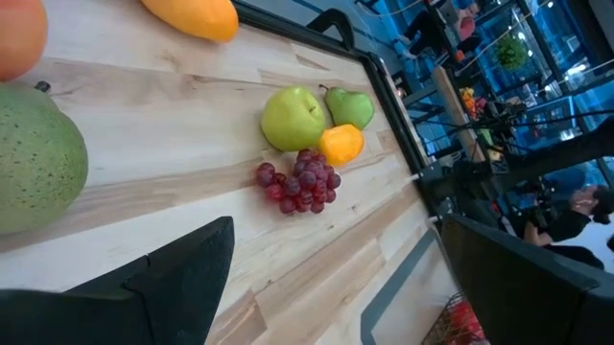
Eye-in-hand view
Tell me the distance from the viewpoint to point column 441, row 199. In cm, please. 73.0
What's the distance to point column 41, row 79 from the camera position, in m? 0.217
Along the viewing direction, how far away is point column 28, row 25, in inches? 6.9
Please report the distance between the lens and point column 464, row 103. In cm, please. 193.2
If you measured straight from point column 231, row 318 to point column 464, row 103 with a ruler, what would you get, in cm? 204.9
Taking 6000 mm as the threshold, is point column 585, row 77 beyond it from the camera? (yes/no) no
